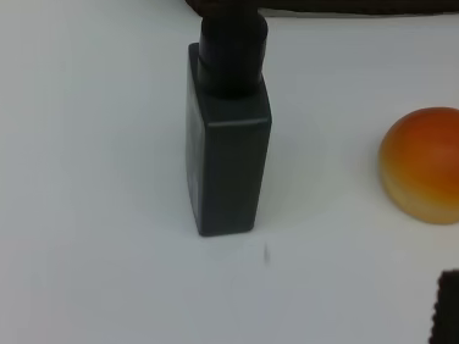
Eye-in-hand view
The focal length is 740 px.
If the picture were gradually cropped from its left side, which of the peach-like fruit @ column 441, row 165 or the pump bottle @ column 228, row 151 would survive longer?
The peach-like fruit

If a robot asked for the leftmost of the peach-like fruit @ column 441, row 165 and the pump bottle @ column 228, row 151 picked the peach-like fruit @ column 441, row 165, did it make a mistake?
Yes

